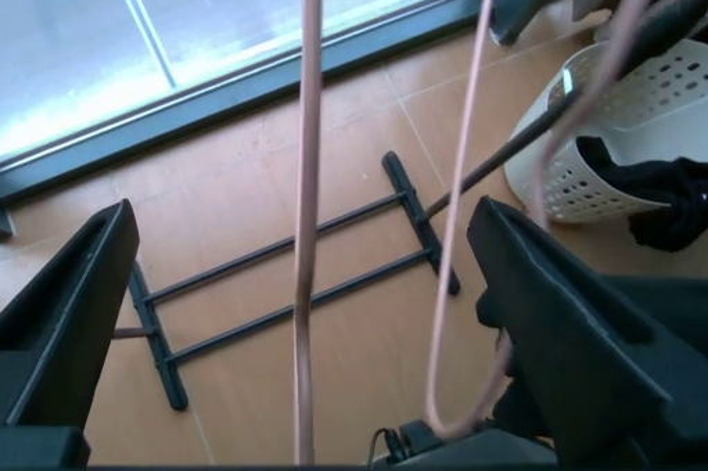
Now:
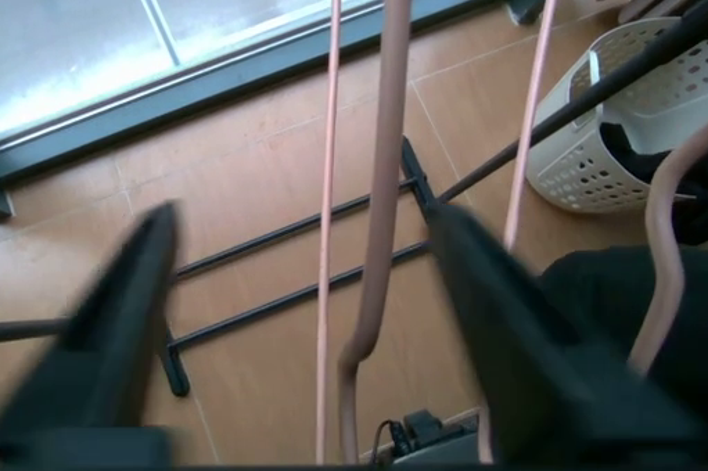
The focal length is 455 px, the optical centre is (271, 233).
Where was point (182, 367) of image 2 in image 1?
[180, 381]
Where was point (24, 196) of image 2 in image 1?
[24, 215]
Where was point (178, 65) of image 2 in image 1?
[174, 87]
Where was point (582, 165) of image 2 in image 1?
[563, 176]
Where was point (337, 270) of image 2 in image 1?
[332, 283]
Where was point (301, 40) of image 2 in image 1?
[292, 62]
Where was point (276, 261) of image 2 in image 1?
[271, 275]
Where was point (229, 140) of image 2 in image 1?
[223, 158]
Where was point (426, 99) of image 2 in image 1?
[413, 116]
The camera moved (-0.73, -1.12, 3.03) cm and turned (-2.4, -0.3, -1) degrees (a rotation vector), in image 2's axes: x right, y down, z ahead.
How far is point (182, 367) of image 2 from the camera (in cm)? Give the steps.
In image 1: (180, 381)
Lens distortion: small
With the camera's turn undone = (180, 381) rotated by (2.4, 0.3, 1) degrees = (181, 358)
Shift in y = 358 - 367 = -9 px, too small to triangulate
Depth by eye ~ 111.5 cm
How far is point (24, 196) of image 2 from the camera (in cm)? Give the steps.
In image 1: (24, 215)
Lens distortion: small
With the camera's turn undone = (24, 215) rotated by (2.4, 0.3, 1) degrees = (27, 192)
Shift in y = 192 - 196 = -4 px, too small to triangulate
Depth by eye ~ 120.3 cm
